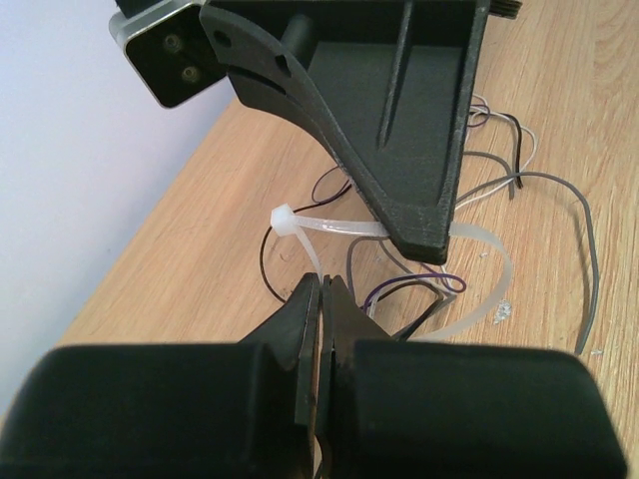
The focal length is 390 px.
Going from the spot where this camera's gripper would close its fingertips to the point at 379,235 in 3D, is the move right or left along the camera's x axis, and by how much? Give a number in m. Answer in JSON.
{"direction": "right", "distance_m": 0.024}

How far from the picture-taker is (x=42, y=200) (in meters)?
0.54

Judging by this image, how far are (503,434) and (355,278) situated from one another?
0.29 meters

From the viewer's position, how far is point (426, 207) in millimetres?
107

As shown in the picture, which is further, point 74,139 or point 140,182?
point 140,182

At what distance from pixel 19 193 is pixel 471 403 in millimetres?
644

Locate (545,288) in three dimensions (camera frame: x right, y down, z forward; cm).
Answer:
(13.9, 3.0, 23.9)

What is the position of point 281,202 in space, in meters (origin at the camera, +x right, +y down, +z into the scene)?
(-0.045, -0.044, 0.445)

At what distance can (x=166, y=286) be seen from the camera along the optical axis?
0.46 m

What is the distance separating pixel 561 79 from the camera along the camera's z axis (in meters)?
0.34

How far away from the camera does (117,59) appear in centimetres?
61.2

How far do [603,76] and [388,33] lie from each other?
0.29m

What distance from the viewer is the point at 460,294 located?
0.27 m

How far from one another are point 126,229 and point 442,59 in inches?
24.30

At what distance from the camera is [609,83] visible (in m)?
0.31

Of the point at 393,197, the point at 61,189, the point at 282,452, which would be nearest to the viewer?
the point at 282,452

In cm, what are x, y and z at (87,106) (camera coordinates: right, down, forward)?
(-34.9, -20.2, 58.0)

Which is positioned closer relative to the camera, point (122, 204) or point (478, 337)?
point (478, 337)

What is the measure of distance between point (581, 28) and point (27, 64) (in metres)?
0.66

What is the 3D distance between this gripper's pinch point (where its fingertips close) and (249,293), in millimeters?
240

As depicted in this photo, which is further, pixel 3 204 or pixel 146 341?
pixel 3 204

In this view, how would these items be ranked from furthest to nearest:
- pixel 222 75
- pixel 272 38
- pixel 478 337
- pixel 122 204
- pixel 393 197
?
1. pixel 122 204
2. pixel 478 337
3. pixel 222 75
4. pixel 272 38
5. pixel 393 197

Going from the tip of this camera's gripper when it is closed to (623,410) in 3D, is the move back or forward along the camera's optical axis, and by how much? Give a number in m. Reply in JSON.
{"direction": "forward", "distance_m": 0.037}

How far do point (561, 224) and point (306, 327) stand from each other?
0.777 feet

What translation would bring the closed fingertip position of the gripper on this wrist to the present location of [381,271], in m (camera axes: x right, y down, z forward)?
(0.056, 0.007, 0.163)

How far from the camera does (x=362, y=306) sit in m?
0.30

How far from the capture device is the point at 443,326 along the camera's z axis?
0.846 ft
